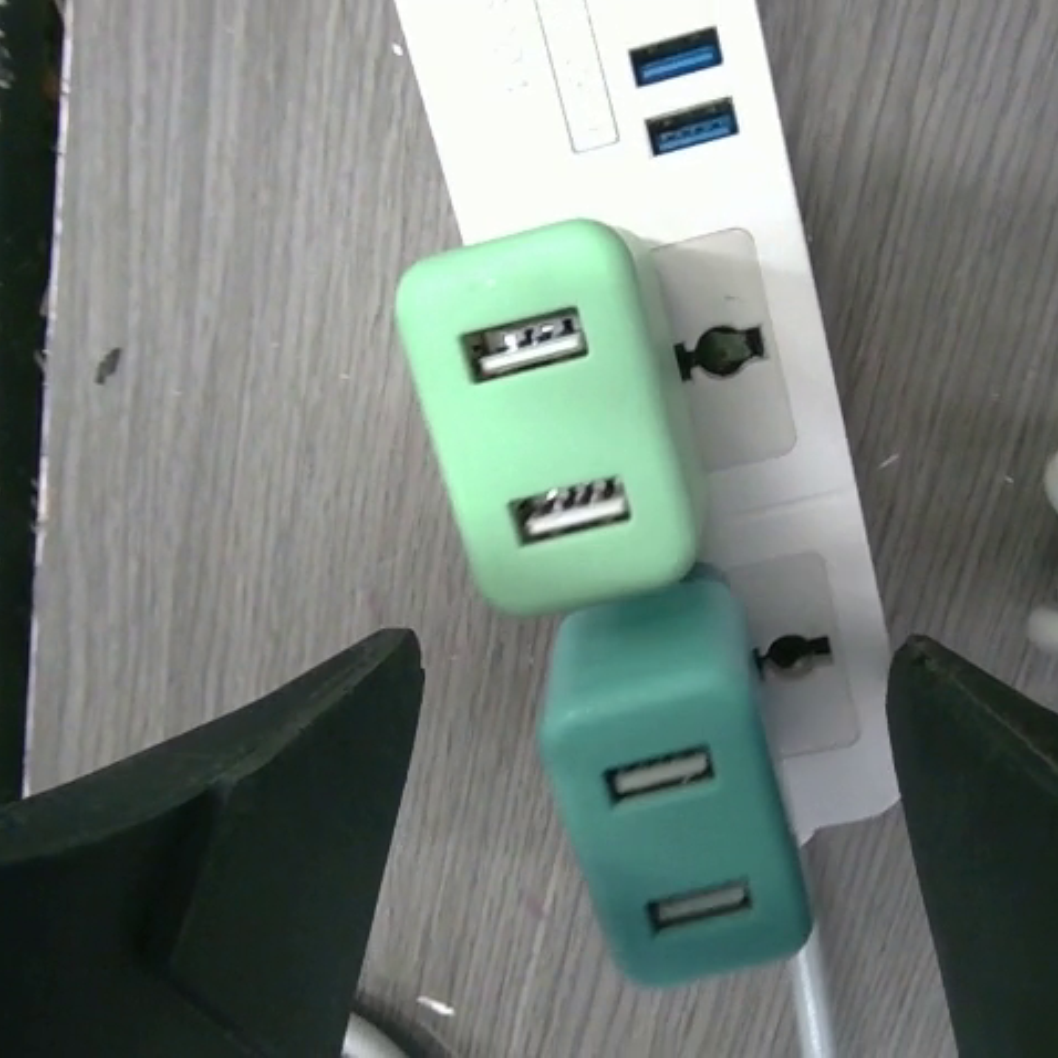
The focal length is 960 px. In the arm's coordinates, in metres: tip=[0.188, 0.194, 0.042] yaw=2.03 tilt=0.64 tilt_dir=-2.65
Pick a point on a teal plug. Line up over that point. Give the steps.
Teal plug: pixel (654, 742)
Going straight down, the gripper lands at: (646, 654)
Error right in the picture ≈ 0.002 m
Error up in the picture ≈ 0.004 m
Picture right, in the arm's axes = (cos(yaw), sin(yaw)) = (cos(2.03), sin(2.03)) = (-0.443, 0.896)
Picture up, in the arm's axes = (-sin(yaw), cos(yaw)) = (-0.896, -0.443)
Move = error right × picture right + error up × picture up = 0.002 × (-0.443, 0.896) + 0.004 × (-0.896, -0.443) = (-0.004, 0.000) m
New position = tip + move = (0.188, 0.194) + (-0.004, 0.000) = (0.184, 0.194) m
Distance to move = √((-0.004)² + 0.000²) = 0.004 m
Lined up to begin with (within 0.02 m)? 0.004 < 0.02, so yes
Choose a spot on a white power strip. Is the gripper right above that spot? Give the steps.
White power strip: pixel (543, 107)
Going straight down, the gripper lands at: (646, 654)
Error right in the picture ≈ -0.014 m
Error up in the picture ≈ 0.080 m
Picture right, in the arm's axes = (cos(yaw), sin(yaw)) = (cos(2.03), sin(2.03)) = (-0.443, 0.896)
Picture up, in the arm's axes = (-sin(yaw), cos(yaw)) = (-0.896, -0.443)
Move = error right × picture right + error up × picture up = -0.014 × (-0.443, 0.896) + 0.080 × (-0.896, -0.443) = (-0.065, -0.048) m
New position = tip + move = (0.188, 0.194) + (-0.065, -0.048) = (0.123, 0.146) m
Distance to move = √((-0.065)² + (-0.048)²) = 0.081 m
Lined up (within 0.02 m)? 0.081 ≥ 0.02, so no
